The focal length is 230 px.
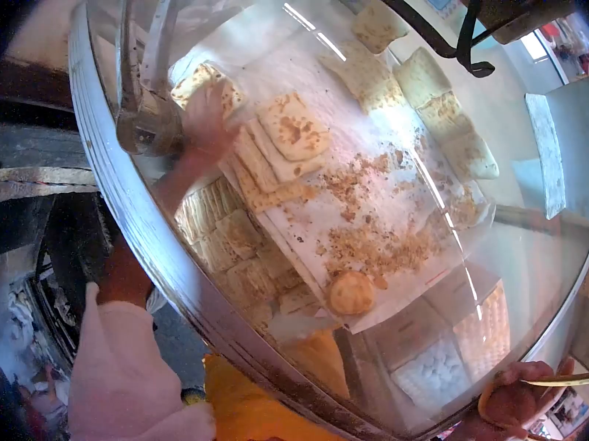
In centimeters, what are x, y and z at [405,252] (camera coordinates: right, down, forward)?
(25.7, 7.5, 47.6)

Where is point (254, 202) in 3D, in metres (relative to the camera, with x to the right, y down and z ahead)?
(-0.083, -0.038, 0.464)

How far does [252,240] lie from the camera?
30.35 inches

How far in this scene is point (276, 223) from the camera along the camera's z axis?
484 millimetres

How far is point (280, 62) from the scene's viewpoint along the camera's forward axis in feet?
1.448

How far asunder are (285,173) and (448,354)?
0.932 meters

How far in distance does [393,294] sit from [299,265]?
0.750ft

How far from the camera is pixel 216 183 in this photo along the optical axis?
0.740 metres

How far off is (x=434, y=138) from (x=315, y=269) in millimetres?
426

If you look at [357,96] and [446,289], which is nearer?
[357,96]

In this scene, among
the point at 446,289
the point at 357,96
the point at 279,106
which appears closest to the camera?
the point at 279,106

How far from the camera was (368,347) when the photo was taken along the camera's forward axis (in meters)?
0.734

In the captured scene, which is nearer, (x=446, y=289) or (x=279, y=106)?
(x=279, y=106)

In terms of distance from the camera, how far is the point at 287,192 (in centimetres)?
46.3

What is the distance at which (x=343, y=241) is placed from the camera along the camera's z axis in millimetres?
498

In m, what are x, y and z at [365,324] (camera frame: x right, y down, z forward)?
(0.156, 0.232, 0.448)

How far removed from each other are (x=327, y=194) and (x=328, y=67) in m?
0.316

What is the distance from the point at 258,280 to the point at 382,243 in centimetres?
47.9

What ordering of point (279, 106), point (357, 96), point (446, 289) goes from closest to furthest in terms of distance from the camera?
point (279, 106) → point (357, 96) → point (446, 289)

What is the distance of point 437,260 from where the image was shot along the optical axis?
0.455 m

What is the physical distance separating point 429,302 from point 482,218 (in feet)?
1.795

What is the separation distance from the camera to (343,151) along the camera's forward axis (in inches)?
18.76
